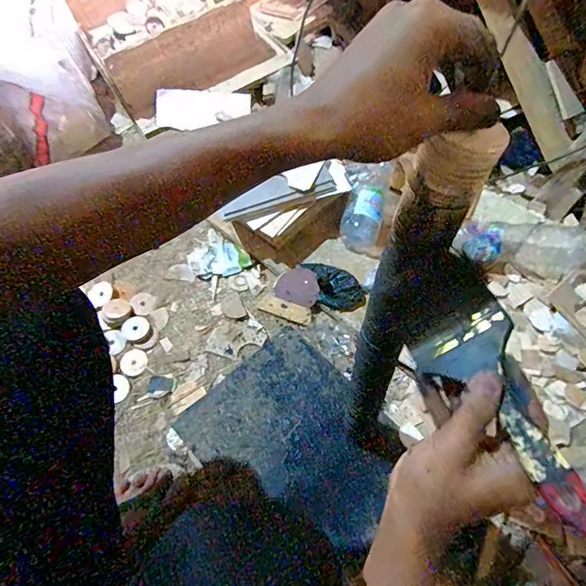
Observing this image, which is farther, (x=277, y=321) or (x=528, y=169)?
(x=528, y=169)

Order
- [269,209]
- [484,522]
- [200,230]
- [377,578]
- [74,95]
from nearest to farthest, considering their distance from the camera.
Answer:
[377,578], [484,522], [269,209], [200,230], [74,95]

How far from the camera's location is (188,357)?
32.72 inches

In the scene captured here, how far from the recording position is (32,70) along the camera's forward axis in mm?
1146

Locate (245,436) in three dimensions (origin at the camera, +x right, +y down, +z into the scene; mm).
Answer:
(-84, 252, 755)

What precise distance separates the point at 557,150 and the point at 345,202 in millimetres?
492

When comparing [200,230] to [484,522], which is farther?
[200,230]

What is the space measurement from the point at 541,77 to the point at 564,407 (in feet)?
2.266

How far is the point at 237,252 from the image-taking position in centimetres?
95.3

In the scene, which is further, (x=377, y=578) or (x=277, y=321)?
(x=277, y=321)

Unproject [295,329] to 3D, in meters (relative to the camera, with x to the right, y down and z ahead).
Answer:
(0.004, 0.073, 0.858)

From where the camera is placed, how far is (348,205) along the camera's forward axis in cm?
92.5

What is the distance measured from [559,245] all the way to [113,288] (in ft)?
3.186

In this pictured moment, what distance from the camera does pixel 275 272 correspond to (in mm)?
940

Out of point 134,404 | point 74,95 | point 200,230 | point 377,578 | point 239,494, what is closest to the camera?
point 377,578

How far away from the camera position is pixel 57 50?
1.107 meters

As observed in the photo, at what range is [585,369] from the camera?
2.739 ft

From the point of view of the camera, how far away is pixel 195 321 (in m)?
0.873

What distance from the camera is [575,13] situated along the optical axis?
2.636 ft

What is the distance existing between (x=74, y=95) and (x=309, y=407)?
0.973 metres

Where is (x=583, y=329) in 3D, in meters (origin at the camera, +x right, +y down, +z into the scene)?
(0.595, 0.074, 0.867)

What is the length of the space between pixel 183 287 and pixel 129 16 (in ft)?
3.205

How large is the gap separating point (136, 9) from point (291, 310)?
1120mm
